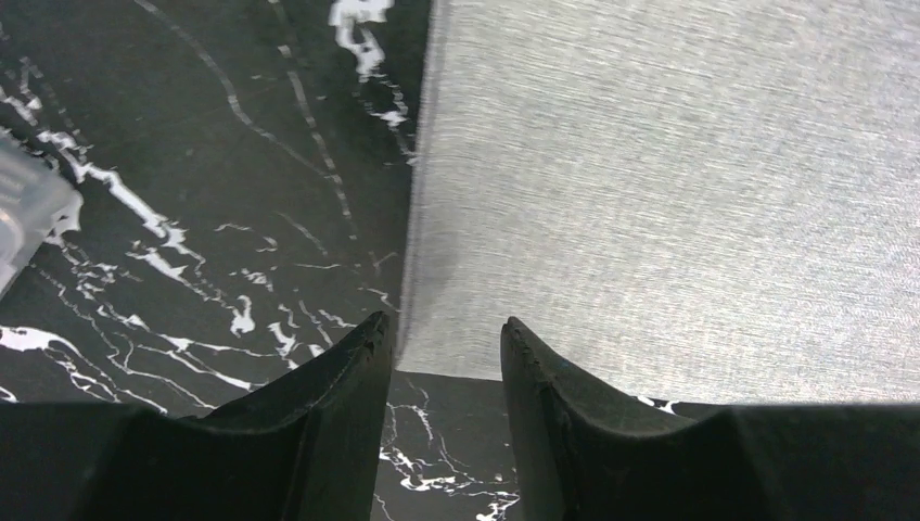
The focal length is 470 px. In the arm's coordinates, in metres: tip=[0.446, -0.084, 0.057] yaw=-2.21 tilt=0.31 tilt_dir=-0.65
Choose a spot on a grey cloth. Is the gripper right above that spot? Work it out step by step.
Grey cloth: pixel (665, 200)
Going straight down, the gripper lands at: (445, 253)
Gap right in the image ~ 0.081 m
Gap up in the image ~ 0.024 m
Image right, in the arm's axes = (cos(yaw), sin(yaw)) = (cos(-2.21), sin(-2.21)) = (-0.597, -0.803)
Image up, in the arm's axes = (-sin(yaw), cos(yaw)) = (0.803, -0.597)
Move = gap right * image right + gap up * image up = 0.081 * (-0.597, -0.803) + 0.024 * (0.803, -0.597) = (-0.029, -0.079) m
Target = tip + move = (0.446, -0.084) + (-0.029, -0.079) = (0.417, -0.163) m
Distance to move = sqrt((-0.029)**2 + (-0.079)**2) = 0.084 m
Lined up (within 0.02 m)? 0.084 >= 0.02, so no
